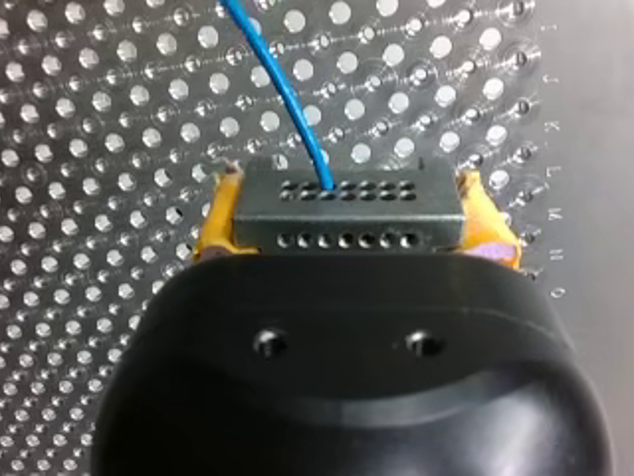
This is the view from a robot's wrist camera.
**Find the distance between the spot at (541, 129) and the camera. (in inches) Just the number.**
10.0

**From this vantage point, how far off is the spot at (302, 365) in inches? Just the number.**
2.8

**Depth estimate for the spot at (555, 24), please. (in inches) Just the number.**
9.4

